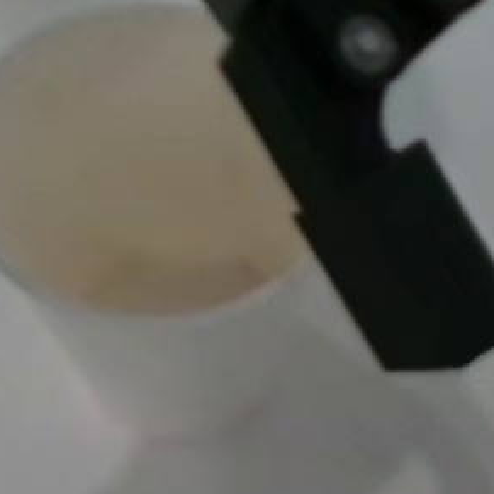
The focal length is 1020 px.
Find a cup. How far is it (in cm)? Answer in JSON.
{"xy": [82, 111], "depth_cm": 22.9}
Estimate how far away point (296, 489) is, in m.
0.26
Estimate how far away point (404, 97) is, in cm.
31.8
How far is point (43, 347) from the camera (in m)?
0.27
